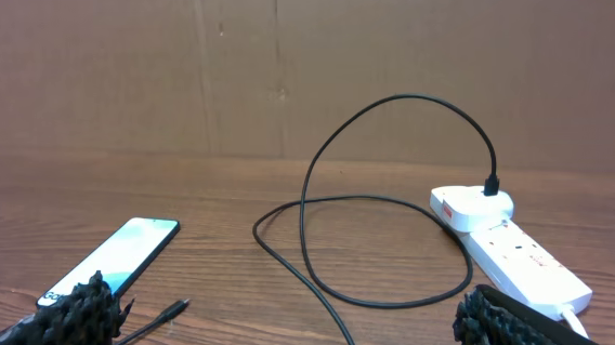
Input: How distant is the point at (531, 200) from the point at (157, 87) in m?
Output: I get 0.641 m.
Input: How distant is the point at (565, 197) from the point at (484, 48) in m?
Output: I get 0.243 m.
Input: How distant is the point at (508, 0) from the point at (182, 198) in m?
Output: I get 0.551 m.
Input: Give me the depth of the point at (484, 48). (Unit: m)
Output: 0.529 m, roughly.
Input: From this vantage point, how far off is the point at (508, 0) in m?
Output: The point at (508, 0) sits about 0.498 m away.
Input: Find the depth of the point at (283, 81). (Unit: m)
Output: Looks like 0.602 m.
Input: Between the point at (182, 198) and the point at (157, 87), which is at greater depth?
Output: The point at (157, 87), it's more distant.
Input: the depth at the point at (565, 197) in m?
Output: It's 0.496 m away.
